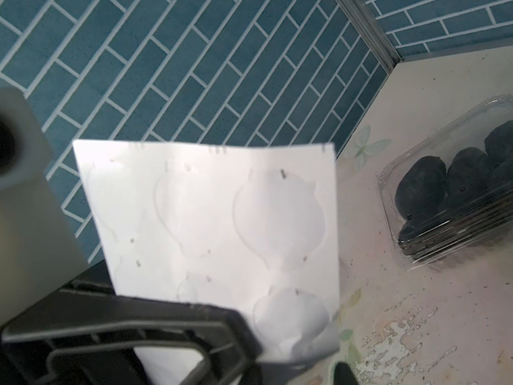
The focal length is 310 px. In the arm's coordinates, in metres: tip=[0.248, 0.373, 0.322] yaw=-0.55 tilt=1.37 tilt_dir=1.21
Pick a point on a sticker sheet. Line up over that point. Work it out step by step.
Sticker sheet: pixel (214, 221)
Where the gripper would land: (291, 376)
Gap right in the image ≈ 0.017 m (as if seen from straight overhead; perspective puts the point's pixel left of the landing spot)
Gap up in the image ≈ 0.016 m
Image right, in the arm's axes = (cos(yaw), sin(yaw)) = (cos(-0.55), sin(-0.55)) = (0.853, -0.523)
Image up, in the arm's axes = (-sin(yaw), cos(yaw)) = (0.523, 0.853)
Move = gap right × image right + gap up × image up = 0.017 × (0.853, -0.523) + 0.016 × (0.523, 0.853) = (0.023, 0.005) m
Goal = tip + move = (0.248, 0.373) + (0.023, 0.005) = (0.271, 0.378) m
Length of the move = √(0.023² + 0.005²) = 0.024 m
Lined up before the move (within 0.02 m)? 0.024 ≥ 0.02, so no
